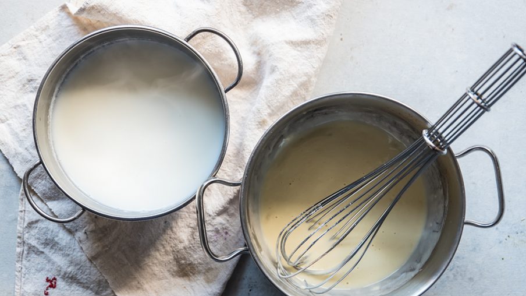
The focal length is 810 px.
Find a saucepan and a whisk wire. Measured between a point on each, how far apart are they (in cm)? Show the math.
Saucepan: pixel (433, 180), depth ≈ 70.7 cm
Whisk wire: pixel (385, 181), depth ≈ 69.8 cm
Gap in the image plane ≈ 4.4 cm
Depth gap = 70.7 - 69.8 = 0.9 cm
Distance = √(gap in the image plane² + depth gap²) = √(4.4² + 0.9²) = 4.5 cm
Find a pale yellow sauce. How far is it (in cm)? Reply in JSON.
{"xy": [327, 176], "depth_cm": 71.1}
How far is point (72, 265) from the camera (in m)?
0.732
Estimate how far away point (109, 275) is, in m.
0.728
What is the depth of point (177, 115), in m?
0.697
